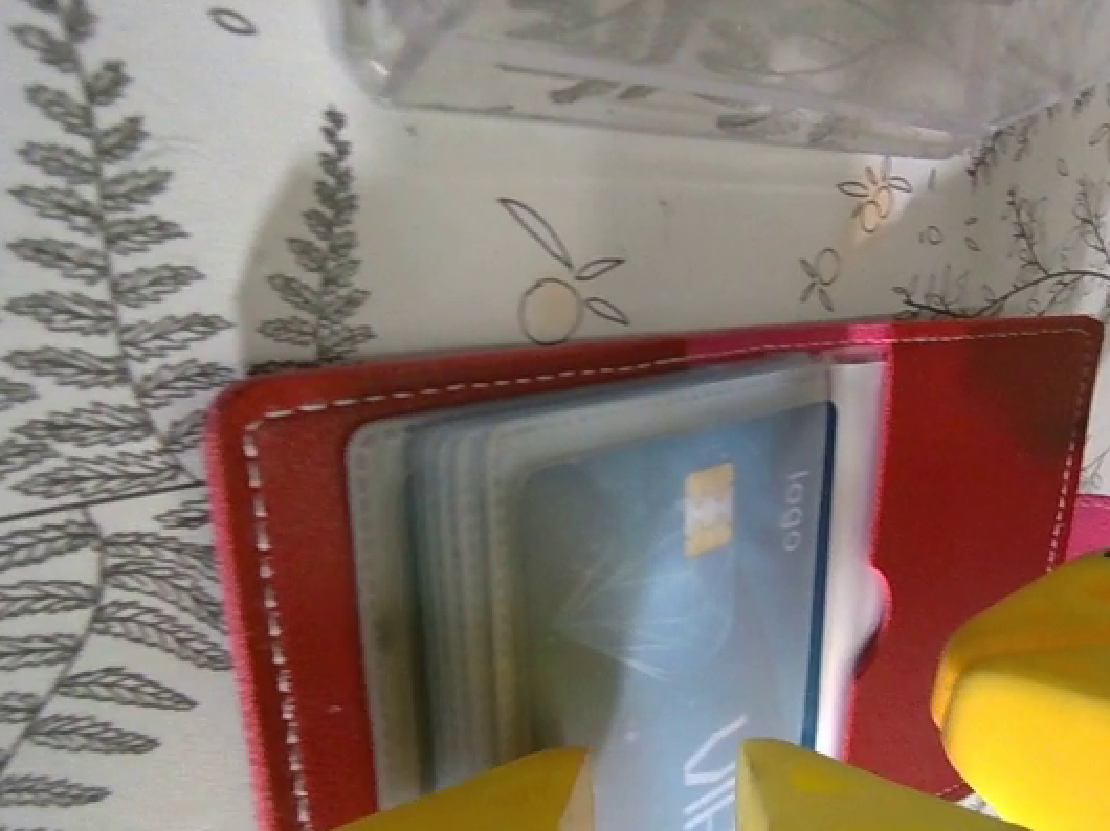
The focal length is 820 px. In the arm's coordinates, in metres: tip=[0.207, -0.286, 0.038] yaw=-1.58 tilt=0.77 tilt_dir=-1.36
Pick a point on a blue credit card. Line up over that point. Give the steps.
Blue credit card: pixel (664, 610)
Where the gripper would land: (611, 747)
Error right in the image ≈ 0.009 m
Error up in the image ≈ 0.016 m
Image right, in the arm's axes = (cos(yaw), sin(yaw)) = (cos(-1.58), sin(-1.58)) = (-0.009, -1.000)
Image up, in the arm's axes = (-sin(yaw), cos(yaw)) = (1.000, -0.009)
Move = error right × image right + error up × image up = 0.009 × (-0.009, -1.000) + 0.016 × (1.000, -0.009) = (0.016, -0.009) m
New position = tip + move = (0.207, -0.286) + (0.016, -0.009) = (0.223, -0.295) m
Length of the move = √(0.016² + (-0.009)²) = 0.018 m
Already lined up (within 0.02 m)? 0.018 < 0.02, so yes
